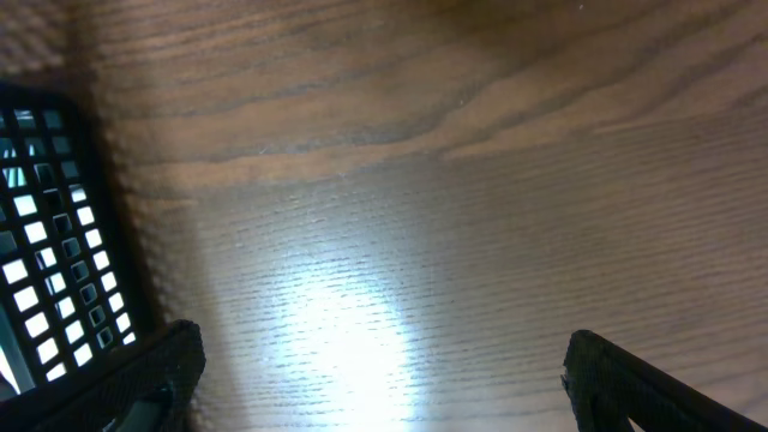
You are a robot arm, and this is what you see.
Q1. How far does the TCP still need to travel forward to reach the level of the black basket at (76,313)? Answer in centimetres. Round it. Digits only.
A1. 7

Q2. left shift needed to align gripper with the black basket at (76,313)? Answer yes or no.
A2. Yes.

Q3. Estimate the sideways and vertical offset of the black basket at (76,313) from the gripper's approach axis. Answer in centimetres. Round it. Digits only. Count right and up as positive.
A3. (-14, -5)

